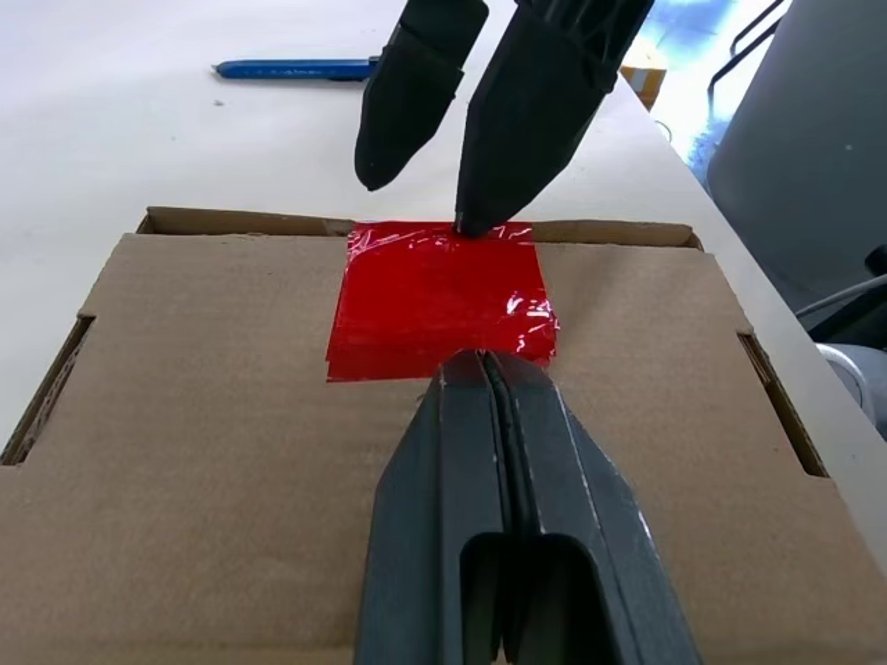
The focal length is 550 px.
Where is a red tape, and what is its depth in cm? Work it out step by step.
Pixel: (426, 294)
Edge pixels: (338, 301), (548, 301)
Size in pixels = 548 − 338 = 210 px
True size ≈ 4.4 cm
Depth = focal length × true size ÷ size in pixels = 550 × 4.4 ÷ 210 = 11.5 cm
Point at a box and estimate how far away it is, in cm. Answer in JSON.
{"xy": [189, 474], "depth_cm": 9.4}
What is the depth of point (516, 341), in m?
0.109
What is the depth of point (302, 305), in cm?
11.8
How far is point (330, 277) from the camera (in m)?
0.123
